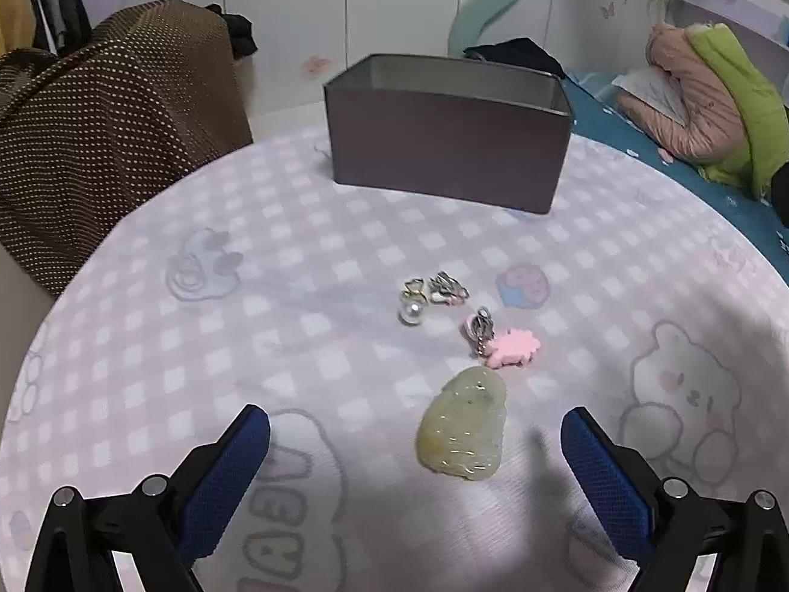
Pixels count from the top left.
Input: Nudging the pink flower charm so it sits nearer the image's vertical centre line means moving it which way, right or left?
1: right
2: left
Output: 2: left
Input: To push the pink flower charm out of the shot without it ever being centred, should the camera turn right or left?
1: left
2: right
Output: 1: left
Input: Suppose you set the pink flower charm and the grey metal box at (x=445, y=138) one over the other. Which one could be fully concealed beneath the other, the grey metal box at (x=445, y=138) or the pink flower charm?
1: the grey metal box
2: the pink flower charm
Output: 2: the pink flower charm
